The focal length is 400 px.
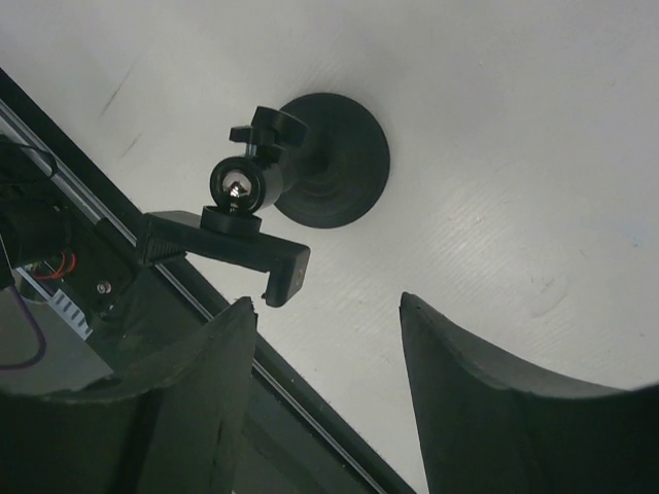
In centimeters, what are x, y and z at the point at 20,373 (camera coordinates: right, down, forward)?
(-37.9, 14.7, 48.5)

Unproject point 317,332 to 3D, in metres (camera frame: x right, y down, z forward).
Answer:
(-0.013, 0.077, 0.386)

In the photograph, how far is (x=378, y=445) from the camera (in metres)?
0.405

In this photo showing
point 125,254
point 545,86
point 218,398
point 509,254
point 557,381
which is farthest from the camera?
point 125,254

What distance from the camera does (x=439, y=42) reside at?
0.302 meters

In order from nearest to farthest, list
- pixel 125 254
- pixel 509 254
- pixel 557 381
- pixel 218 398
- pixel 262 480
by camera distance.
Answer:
1. pixel 557 381
2. pixel 218 398
3. pixel 509 254
4. pixel 125 254
5. pixel 262 480

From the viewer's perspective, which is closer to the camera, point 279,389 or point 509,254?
point 509,254

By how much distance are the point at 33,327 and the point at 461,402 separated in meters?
0.536

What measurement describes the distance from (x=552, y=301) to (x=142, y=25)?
422 millimetres

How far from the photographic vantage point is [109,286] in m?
0.409

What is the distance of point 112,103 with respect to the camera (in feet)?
1.210

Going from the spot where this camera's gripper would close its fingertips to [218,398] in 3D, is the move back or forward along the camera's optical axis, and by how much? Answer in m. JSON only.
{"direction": "back", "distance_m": 0.052}

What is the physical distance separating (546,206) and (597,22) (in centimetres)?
13.1

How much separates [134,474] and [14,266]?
381 millimetres

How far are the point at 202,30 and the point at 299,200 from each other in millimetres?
164

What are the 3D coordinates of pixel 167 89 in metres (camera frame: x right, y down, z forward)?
(-0.145, -0.145, 0.354)

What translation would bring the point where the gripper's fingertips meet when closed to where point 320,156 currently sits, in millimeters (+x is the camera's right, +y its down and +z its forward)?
(-7, -96, 181)

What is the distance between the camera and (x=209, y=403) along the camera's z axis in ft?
0.296

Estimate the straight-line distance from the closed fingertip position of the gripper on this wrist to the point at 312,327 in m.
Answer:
0.243

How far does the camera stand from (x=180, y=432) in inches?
2.91

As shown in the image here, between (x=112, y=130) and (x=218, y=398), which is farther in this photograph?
(x=112, y=130)

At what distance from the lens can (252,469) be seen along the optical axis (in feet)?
1.445

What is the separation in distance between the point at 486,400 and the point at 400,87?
295 mm

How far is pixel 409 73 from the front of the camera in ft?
1.021

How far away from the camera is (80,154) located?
0.391 m

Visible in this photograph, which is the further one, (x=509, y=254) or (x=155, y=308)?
(x=155, y=308)

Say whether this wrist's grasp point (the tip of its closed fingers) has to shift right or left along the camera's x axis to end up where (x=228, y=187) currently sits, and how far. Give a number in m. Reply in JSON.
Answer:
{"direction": "left", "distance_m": 0.045}
